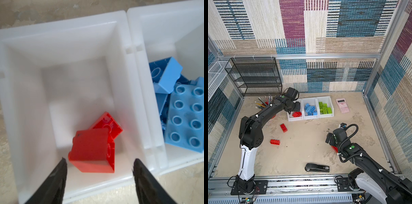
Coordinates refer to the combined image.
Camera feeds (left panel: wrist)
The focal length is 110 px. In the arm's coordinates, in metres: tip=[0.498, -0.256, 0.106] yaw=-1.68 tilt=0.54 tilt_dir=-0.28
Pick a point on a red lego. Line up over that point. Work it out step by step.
Red lego: at (92, 150)
Going straight down, the gripper lands at: (97, 154)
Gap right in the image ≈ -0.004 m
Gap up in the image ≈ 0.002 m
Image right, in the arm's axes = (cos(yaw), sin(yaw)) = (cos(-1.68), sin(-1.68)) = (-0.109, -0.994)
Image up, in the arm's axes = (-sin(yaw), cos(yaw)) = (0.994, -0.109)
Move = gap right × image right + gap up × image up = -0.004 × (-0.109, -0.994) + 0.002 × (0.994, -0.109) = (0.002, 0.004) m
New position = tip + move = (0.498, -0.256) + (0.002, 0.004) = (0.500, -0.252) m
Length of the move = √(0.002² + 0.004²) = 0.004 m
Lined up to begin with (within 0.02 m)? 0.004 < 0.02, so yes
